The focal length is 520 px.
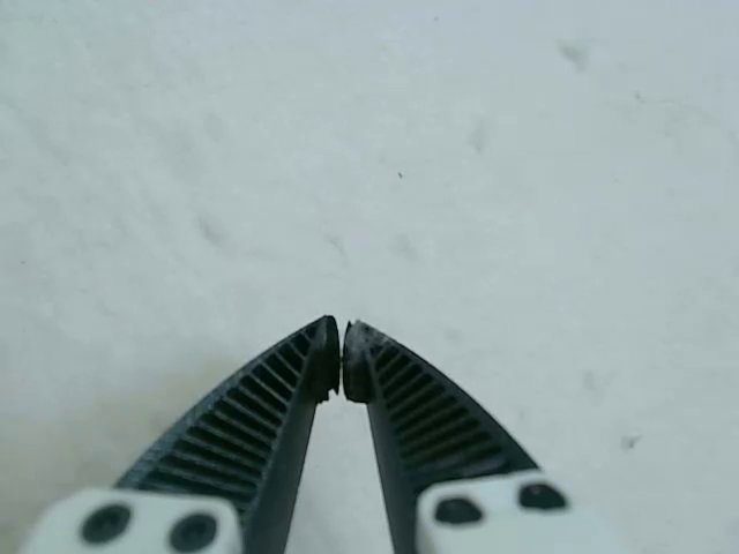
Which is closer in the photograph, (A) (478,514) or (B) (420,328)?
(A) (478,514)

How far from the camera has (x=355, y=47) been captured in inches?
8.45

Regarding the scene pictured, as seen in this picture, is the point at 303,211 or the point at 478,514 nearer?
the point at 478,514

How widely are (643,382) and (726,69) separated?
0.168 metres

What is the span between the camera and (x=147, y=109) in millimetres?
193

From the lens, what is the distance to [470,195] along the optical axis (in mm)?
203

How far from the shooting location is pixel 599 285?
203mm

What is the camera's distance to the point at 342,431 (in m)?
0.171

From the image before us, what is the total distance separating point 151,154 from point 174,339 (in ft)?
0.224

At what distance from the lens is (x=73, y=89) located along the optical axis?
0.628 feet

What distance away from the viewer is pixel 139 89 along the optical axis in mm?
195

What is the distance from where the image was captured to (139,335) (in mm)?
170

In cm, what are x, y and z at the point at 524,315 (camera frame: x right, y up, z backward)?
(5.9, -1.7, -19.3)

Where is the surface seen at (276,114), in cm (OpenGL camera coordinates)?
(-3.3, 5.9, -20.0)

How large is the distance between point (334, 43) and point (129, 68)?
7.9cm

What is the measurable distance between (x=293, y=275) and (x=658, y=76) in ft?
0.637

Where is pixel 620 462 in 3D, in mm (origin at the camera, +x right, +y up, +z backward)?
(90, -68, -184)

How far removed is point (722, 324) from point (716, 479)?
0.059m

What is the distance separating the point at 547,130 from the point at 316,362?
15.2 centimetres

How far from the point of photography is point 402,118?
208 millimetres

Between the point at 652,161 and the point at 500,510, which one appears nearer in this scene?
the point at 500,510
